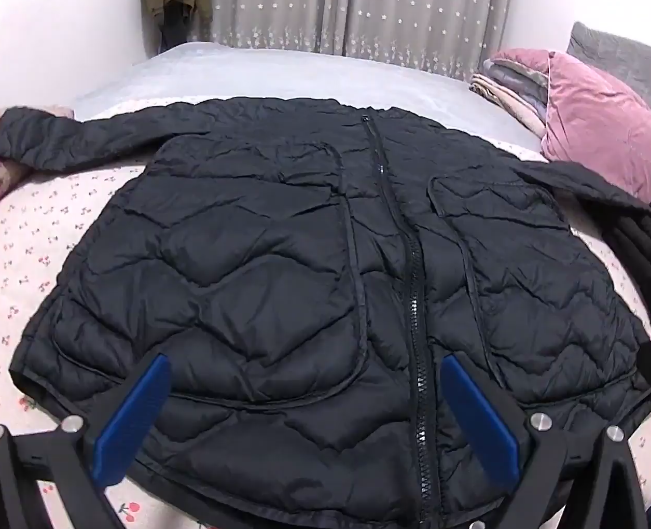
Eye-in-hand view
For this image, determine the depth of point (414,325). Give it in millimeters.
219
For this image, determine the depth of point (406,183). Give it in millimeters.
359
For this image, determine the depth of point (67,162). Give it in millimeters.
368
